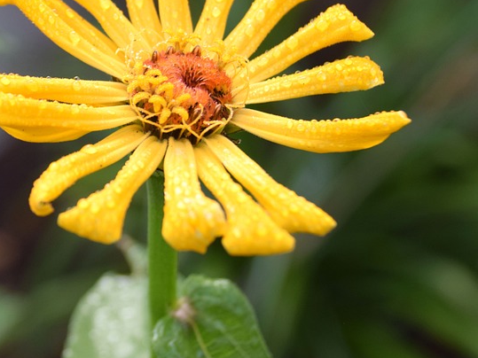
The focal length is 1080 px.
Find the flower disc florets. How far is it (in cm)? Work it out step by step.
Pixel: (184, 89)
Edge pixels: (129, 97), (233, 83)
Apparent span = sqrt((233 - 129)^2 + (97 - 83)^2) = 105 px
Physical span ≈ 1.5 cm
Distance = focal length * physical span / apparent span = 1080 * 1.5 / 105 = 15.4 cm
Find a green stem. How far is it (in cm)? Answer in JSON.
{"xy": [160, 274], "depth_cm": 14.4}
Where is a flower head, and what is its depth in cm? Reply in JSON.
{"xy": [176, 90], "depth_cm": 15.1}
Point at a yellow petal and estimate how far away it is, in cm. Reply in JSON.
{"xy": [43, 89], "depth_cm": 14.0}
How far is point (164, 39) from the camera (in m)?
0.159
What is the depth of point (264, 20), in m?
0.155
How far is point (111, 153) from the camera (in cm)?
14.0
